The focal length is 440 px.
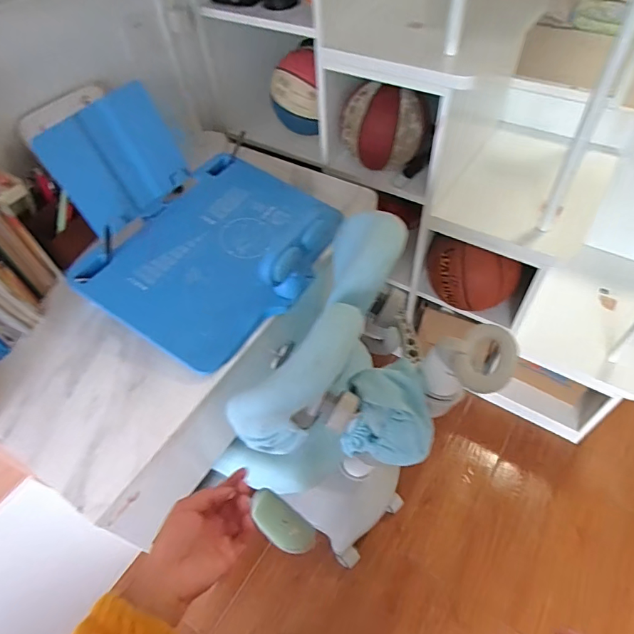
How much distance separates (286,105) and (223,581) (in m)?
1.26

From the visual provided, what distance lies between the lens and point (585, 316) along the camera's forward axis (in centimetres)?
118.2

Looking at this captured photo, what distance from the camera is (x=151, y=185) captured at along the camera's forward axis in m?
0.88

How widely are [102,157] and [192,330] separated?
0.35 m

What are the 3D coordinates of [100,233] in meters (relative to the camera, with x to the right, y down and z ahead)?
(-0.399, -0.154, 0.813)

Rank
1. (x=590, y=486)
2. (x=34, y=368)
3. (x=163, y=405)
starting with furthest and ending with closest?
(x=590, y=486) → (x=34, y=368) → (x=163, y=405)

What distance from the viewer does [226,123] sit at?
121.5cm

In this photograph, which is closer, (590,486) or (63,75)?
(63,75)

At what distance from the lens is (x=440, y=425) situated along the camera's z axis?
4.695ft

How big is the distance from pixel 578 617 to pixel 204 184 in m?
1.34

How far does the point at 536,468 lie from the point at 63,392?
1261mm

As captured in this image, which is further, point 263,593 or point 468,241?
point 263,593

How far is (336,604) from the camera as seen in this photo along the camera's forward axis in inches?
45.15

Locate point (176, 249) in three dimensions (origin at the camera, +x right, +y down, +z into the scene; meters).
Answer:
(-0.268, -0.128, 0.842)

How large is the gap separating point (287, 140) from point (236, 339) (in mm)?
741

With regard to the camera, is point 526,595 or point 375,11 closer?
point 375,11

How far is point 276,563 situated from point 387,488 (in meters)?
0.38

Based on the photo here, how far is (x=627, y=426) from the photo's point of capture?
1.35m

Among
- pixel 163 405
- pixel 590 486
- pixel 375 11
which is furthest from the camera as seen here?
pixel 590 486

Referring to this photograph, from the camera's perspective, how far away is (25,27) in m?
0.82

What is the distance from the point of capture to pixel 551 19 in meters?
2.20

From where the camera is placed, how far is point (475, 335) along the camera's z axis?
65.4 centimetres

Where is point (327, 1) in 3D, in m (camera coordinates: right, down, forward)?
(0.020, -0.613, 0.857)
